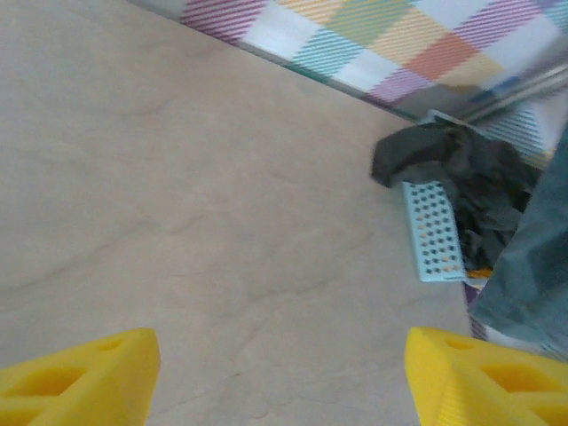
Tell me how far into the scene the light blue perforated plastic basket @ [432, 232] sits, measured from the camera. (in cm) Digits only.
Answer:
56.5
Estimate the distance from the camera to the spot at pixel [97, 331]. (in cm) Digits only.
Answer:
30.4
Pick the nearer of the spot at pixel [274, 216] and the spot at pixel [164, 222].
Answer:
spot at pixel [164, 222]
What is the distance between the camera and the spot at pixel [126, 256], in cm? Digits only.
Answer:
33.5
how far between the spot at pixel [164, 298] and the light blue perforated plastic basket @ [432, 232]
(in cm) Digits only.
Answer:
42.9
